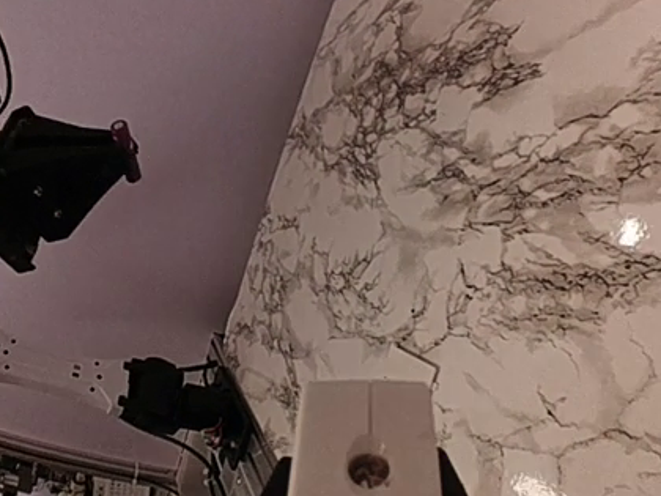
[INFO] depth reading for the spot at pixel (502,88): 35.1 cm
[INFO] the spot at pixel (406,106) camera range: 47.9 cm
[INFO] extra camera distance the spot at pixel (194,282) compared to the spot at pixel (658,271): 65.0 cm
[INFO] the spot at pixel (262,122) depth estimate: 85.6 cm
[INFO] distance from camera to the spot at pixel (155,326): 84.9 cm
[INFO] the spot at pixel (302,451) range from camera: 6.8 cm
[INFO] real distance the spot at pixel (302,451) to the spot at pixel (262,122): 82.8 cm
